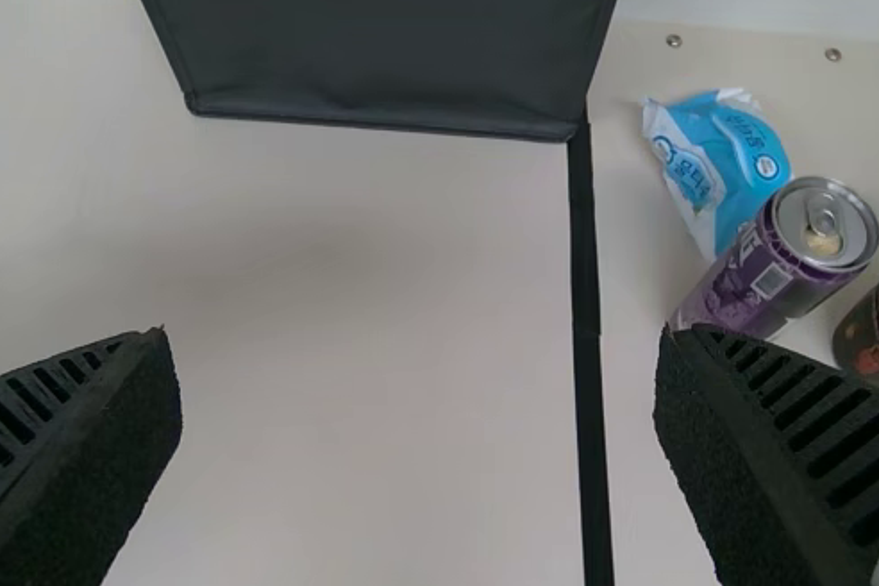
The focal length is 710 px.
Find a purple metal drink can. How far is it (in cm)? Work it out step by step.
Pixel: (810, 240)
Edge pixels: (739, 236), (812, 309)
Span in the image = √((812 - 739)² + (309 - 236)²) = 103 px
Physical span ≈ 5.2 cm
Depth = focal length · physical span / span in the image = 710 · 5.2 / 103 = 35.8 cm
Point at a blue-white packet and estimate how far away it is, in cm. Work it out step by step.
Pixel: (722, 158)
Edge pixels: (668, 185), (772, 130)
Span in the image = √((772 - 668)² + (185 - 130)²) = 118 px
Physical span ≈ 7.8 cm
Depth = focal length · physical span / span in the image = 710 · 7.8 / 118 = 46.9 cm
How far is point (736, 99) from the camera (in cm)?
52.2
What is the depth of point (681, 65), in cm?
57.9
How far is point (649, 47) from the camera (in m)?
0.585
